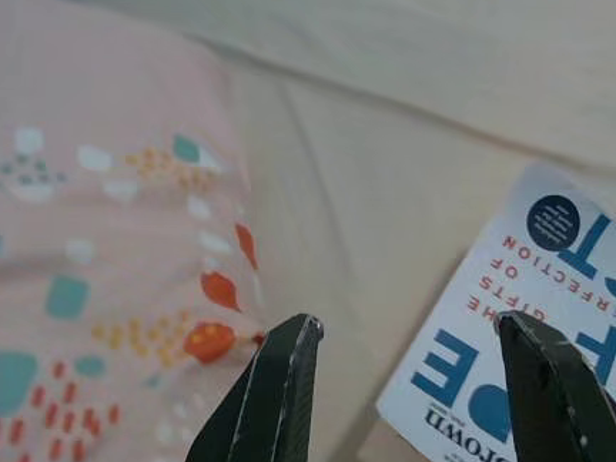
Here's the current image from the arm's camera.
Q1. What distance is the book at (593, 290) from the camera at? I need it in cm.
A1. approx. 33.1 cm

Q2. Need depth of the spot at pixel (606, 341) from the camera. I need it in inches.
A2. approx. 12.4 in

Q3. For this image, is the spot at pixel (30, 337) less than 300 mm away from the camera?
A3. yes

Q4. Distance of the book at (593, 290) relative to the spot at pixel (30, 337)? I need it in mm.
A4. approx. 298 mm

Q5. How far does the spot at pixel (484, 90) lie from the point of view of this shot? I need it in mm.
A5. approx. 551 mm

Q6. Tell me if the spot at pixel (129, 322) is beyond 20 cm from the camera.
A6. yes

